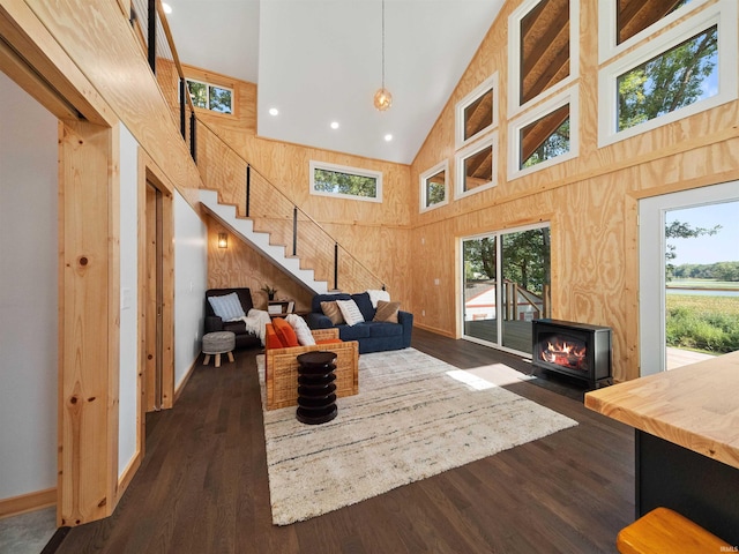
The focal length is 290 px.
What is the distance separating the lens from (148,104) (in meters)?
2.28

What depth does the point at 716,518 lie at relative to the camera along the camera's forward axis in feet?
3.01

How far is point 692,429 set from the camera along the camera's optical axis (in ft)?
2.40

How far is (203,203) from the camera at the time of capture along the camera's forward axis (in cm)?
491

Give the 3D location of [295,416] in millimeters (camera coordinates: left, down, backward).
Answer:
(693, 1296, -2713)

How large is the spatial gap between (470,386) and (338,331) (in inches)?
75.4

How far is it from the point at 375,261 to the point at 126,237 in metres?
5.86

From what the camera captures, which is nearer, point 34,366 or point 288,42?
point 34,366

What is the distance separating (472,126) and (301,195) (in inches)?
154

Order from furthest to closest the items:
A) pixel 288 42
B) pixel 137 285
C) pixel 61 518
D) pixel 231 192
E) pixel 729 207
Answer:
1. pixel 231 192
2. pixel 288 42
3. pixel 729 207
4. pixel 137 285
5. pixel 61 518

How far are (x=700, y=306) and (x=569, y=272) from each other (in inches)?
50.3

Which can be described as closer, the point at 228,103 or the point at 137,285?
the point at 137,285

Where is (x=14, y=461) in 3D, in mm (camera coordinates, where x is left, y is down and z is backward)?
(1951, 1012, -1601)

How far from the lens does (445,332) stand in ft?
20.4

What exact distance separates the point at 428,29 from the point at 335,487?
6700 mm

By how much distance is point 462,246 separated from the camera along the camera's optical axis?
599cm

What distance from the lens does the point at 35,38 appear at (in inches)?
41.7

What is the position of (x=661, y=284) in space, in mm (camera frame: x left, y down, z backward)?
(-3135, 81, -3133)

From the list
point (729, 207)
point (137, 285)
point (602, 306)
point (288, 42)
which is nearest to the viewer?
point (137, 285)

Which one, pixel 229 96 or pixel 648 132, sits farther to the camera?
pixel 229 96

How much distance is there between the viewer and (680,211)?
9.91 ft

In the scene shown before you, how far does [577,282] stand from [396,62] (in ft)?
16.4

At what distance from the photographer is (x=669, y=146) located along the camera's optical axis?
301 cm
